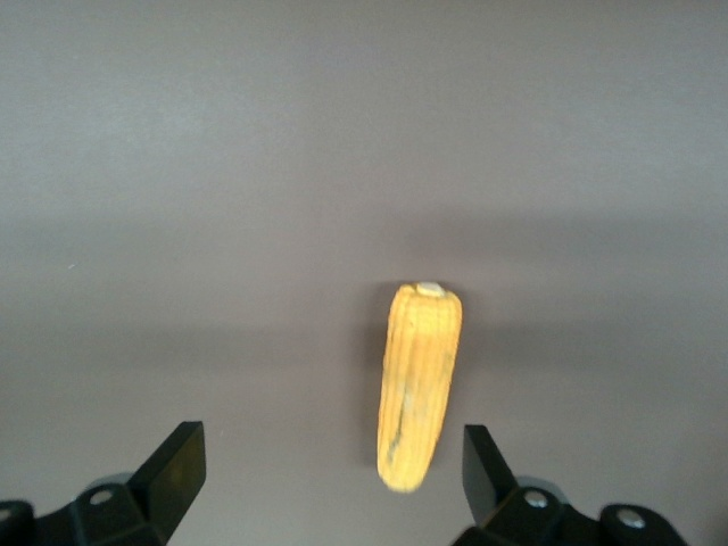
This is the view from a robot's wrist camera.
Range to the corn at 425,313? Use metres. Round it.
0.28 metres.

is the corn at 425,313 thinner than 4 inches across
Yes.

